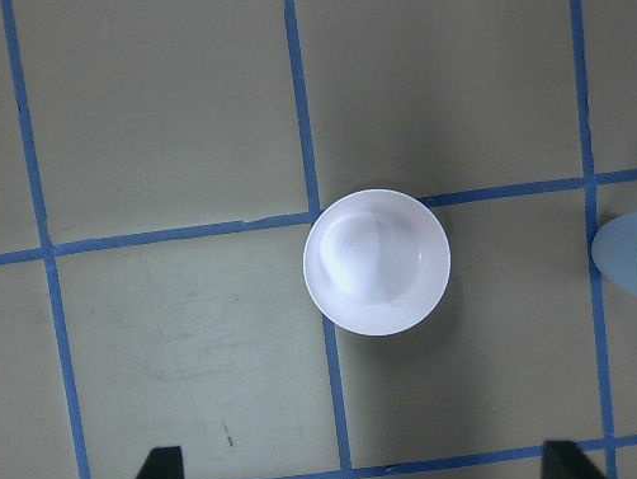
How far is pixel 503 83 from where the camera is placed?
1.659 ft

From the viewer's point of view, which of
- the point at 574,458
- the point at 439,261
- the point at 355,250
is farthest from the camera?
the point at 355,250

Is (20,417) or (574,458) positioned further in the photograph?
(20,417)

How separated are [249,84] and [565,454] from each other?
43.0cm

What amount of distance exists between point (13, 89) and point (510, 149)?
1.420 ft

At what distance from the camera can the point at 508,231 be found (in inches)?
20.34

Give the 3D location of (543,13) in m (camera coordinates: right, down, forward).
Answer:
(0.190, -0.191, 0.500)

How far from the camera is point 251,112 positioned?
50.9 centimetres

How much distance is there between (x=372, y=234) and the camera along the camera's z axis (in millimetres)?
513

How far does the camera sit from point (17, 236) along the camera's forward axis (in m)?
0.518

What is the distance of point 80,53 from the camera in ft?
1.655

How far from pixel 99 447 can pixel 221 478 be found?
0.115 meters

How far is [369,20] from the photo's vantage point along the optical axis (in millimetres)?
502

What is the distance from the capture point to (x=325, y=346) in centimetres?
52.6

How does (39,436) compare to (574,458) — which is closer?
(574,458)

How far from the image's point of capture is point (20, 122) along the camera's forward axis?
20.06 inches

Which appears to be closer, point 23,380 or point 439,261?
point 439,261

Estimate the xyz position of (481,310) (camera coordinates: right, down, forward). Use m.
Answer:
(0.145, 0.063, 0.523)

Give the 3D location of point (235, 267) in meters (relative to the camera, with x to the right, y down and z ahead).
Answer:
(-0.074, 0.025, 0.520)

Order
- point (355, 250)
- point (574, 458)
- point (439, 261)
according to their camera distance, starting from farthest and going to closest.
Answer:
point (355, 250), point (439, 261), point (574, 458)

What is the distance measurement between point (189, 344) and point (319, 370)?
0.118 m

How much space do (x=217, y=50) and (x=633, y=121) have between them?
362mm

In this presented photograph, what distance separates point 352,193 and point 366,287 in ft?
0.274
